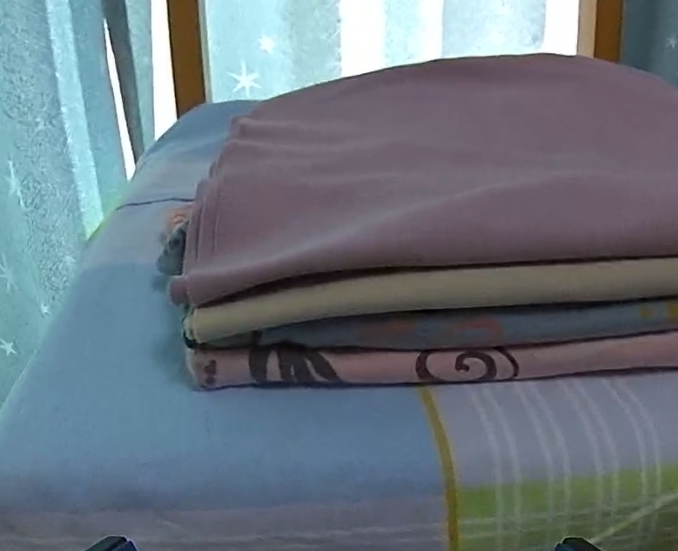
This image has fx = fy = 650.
### Give me the range from the camera to the spot at pixel (439, 217). Roughly is fine. Answer in a sentence.
Relative to the camera, the spot at pixel (439, 217) sits at a depth of 19 centimetres.

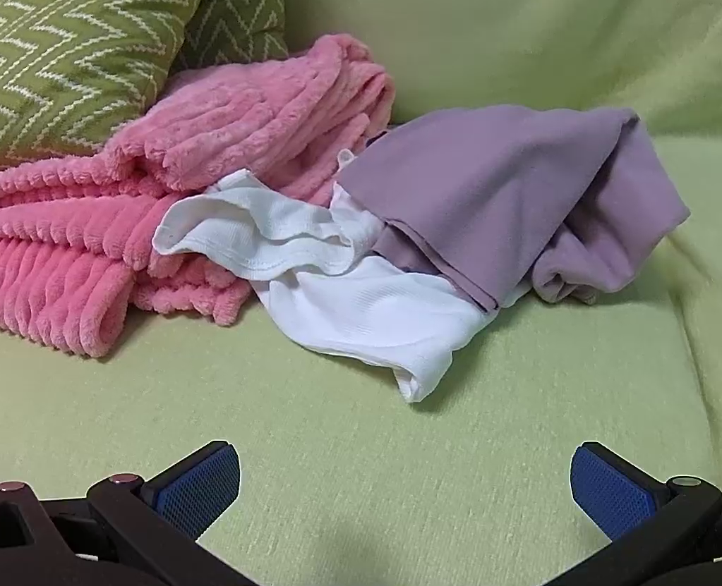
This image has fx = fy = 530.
### Give me the range from the camera to the sofa @ (548, 450). Roughly is fine. Answer in a sentence.
Relative to the camera, the sofa @ (548, 450) sits at a depth of 22 centimetres.

